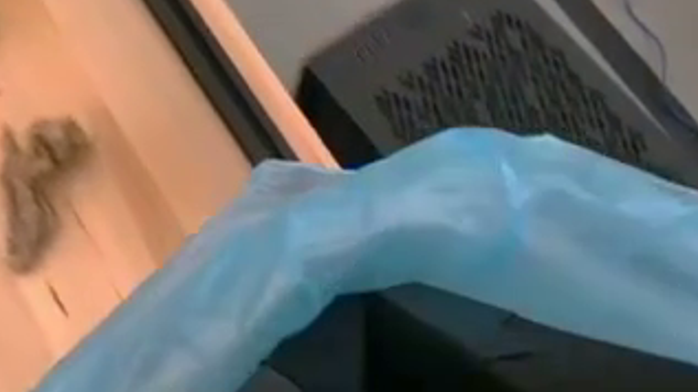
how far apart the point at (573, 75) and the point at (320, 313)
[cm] They're about 67.4 cm apart.
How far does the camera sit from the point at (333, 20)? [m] Roughly 1.359 m.
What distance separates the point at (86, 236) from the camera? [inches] Somewhere near 14.8 in.
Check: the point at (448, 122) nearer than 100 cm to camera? yep
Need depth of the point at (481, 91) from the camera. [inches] Around 27.0 in.
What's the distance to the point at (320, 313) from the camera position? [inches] 3.5 in from the camera.
